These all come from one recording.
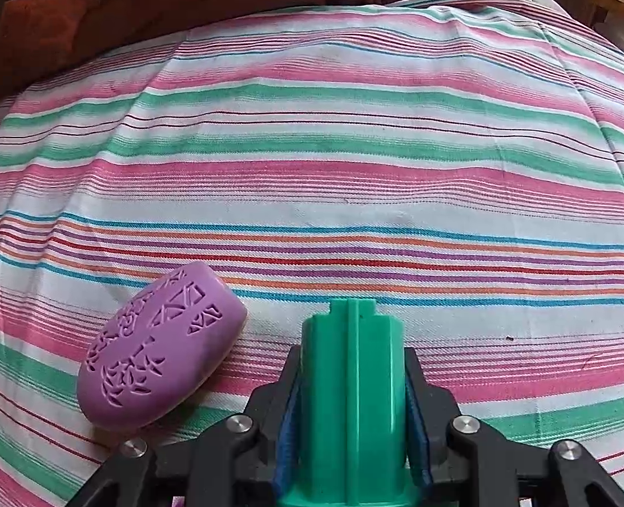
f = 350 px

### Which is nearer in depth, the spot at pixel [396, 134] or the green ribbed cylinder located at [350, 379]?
The green ribbed cylinder located at [350, 379]

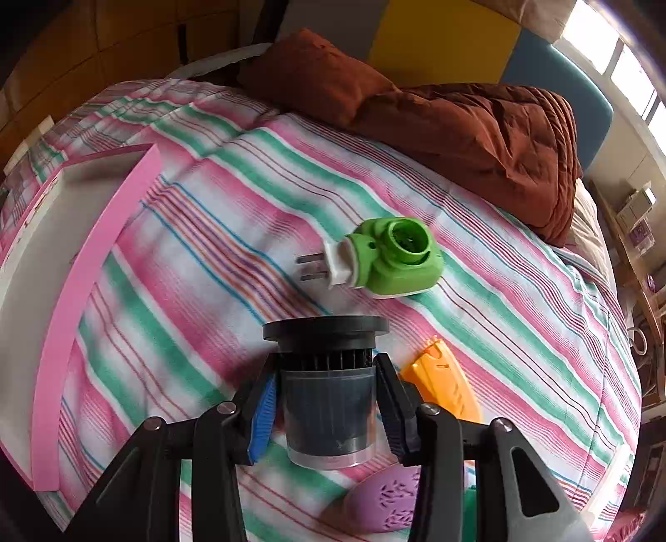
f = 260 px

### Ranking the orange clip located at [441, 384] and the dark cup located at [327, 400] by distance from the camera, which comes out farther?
The orange clip

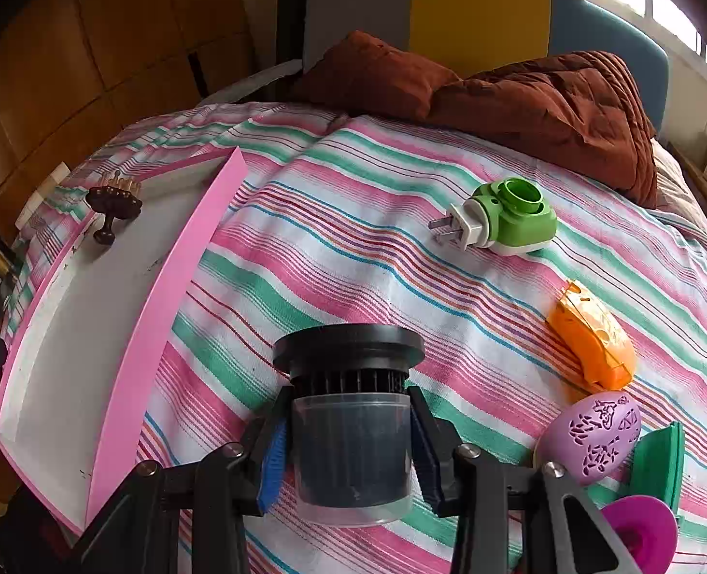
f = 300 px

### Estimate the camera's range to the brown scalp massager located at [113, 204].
0.202 metres

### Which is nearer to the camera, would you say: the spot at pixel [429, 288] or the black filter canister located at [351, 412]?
The black filter canister located at [351, 412]

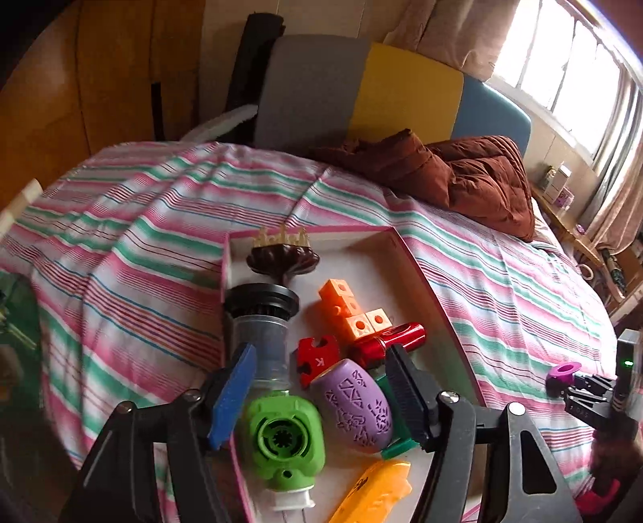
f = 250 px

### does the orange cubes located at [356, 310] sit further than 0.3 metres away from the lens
No

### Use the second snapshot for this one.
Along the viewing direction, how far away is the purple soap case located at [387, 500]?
0.092 metres

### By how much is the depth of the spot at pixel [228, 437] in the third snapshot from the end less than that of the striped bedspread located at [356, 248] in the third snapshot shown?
0.117 metres

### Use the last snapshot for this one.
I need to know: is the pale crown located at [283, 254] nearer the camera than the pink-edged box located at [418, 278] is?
Yes

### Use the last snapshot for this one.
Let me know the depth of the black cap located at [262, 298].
0.164 metres

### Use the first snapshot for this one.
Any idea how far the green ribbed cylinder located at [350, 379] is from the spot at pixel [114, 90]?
0.269 metres

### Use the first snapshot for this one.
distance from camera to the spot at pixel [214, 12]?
0.251 metres

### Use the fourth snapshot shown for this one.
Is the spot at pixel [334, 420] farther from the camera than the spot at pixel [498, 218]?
No

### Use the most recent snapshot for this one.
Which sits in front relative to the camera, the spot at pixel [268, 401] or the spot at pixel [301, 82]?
The spot at pixel [268, 401]

